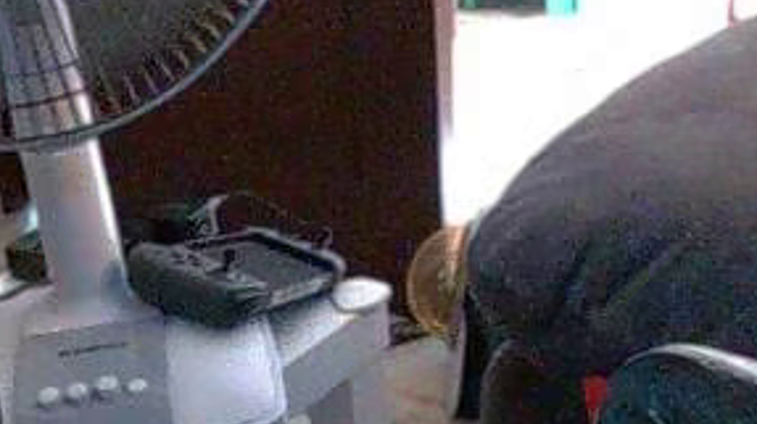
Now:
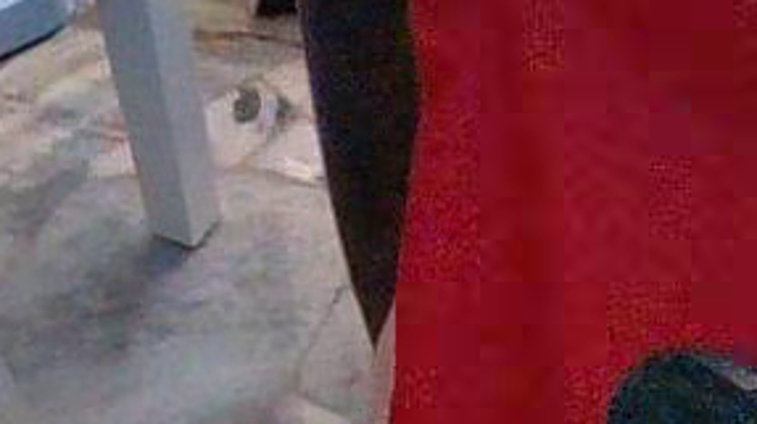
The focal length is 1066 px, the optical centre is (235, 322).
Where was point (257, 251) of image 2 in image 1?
out of view
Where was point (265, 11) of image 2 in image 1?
[461, 416]
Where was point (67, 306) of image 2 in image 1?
out of view
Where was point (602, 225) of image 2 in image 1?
out of view
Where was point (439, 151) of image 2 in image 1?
out of view
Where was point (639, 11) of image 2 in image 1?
out of view
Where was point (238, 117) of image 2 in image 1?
out of view
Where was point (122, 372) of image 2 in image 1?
out of view
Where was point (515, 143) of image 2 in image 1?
out of view
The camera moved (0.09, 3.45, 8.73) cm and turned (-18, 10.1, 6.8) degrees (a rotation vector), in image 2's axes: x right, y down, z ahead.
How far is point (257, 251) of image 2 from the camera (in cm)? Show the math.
Same point in image 1: out of view, so can't triangulate
Depth by eye ≈ 93.8 cm
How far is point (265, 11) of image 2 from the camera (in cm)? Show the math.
Same point in image 1: (461, 416)
Lens distortion: small
Corrected for the turn = (461, 416) rotated by (18, -10.1, -6.8) degrees = (261, 62)
Parallax in y = 62 - 11 = 51 px
Pixels from centre = 62 - 322 = -260 px
Depth = (focal length · move down - pixels from centre · move ahead) / parallax = (1066 · 3.45 - (-260) · 8.73) / 51 = (3677.7 - (-2269.8)) / 51 = 5947.5 / 51 = 116.6 cm
